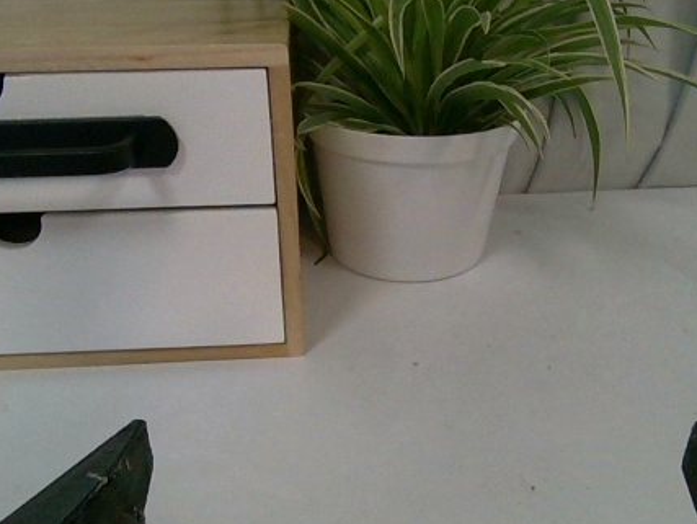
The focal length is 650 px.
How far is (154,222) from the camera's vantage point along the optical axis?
39.2cm

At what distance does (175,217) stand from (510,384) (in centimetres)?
23.9

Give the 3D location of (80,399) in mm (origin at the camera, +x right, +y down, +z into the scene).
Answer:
(-172, 88, 414)

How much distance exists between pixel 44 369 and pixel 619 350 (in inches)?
15.83

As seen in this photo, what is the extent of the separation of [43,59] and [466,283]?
349mm

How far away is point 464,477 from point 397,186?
220 mm

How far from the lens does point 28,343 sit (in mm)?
430

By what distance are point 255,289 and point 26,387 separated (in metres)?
0.166

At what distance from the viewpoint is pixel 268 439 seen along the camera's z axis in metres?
0.381

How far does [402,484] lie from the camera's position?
0.351 metres

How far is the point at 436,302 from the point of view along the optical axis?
51.7 cm

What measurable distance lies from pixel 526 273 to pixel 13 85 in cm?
40.6

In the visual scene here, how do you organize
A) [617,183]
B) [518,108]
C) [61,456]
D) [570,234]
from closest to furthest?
[61,456] < [518,108] < [570,234] < [617,183]

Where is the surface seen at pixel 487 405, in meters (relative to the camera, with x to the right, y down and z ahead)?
(0.088, 0.091, 0.408)

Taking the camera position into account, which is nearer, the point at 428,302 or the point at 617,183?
the point at 428,302

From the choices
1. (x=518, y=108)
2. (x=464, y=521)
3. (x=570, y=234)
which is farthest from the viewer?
(x=570, y=234)

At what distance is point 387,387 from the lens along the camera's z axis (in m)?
0.424

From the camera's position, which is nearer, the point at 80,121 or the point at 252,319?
the point at 80,121

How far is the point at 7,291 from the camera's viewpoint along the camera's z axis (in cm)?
41.0

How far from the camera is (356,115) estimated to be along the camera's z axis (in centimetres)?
49.6

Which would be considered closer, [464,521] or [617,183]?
[464,521]

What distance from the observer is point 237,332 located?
436 millimetres

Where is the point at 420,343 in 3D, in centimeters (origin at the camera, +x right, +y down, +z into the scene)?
(5.2, 5.9, 46.7)
